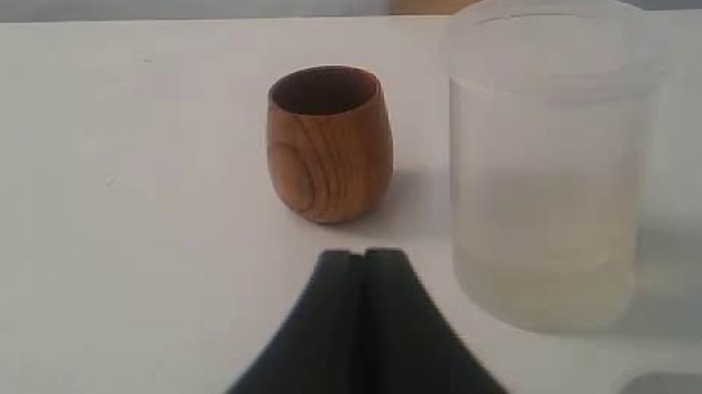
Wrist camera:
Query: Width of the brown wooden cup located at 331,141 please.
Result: 7.1 cm
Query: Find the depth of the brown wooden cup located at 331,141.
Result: 40.4 cm
